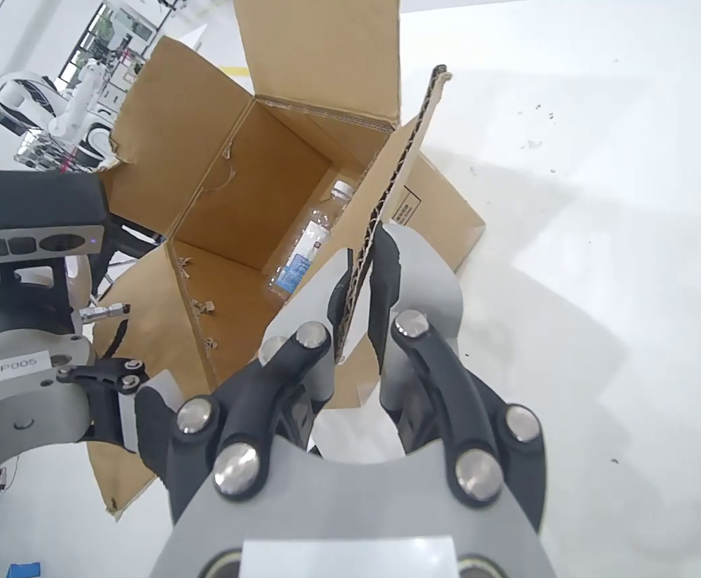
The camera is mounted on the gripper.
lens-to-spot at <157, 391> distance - 160mm
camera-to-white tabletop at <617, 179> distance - 244mm
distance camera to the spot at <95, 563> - 1859mm
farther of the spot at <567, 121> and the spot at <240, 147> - the spot at <240, 147>
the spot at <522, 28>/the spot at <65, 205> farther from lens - the spot at <522, 28>
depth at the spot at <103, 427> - 175mm
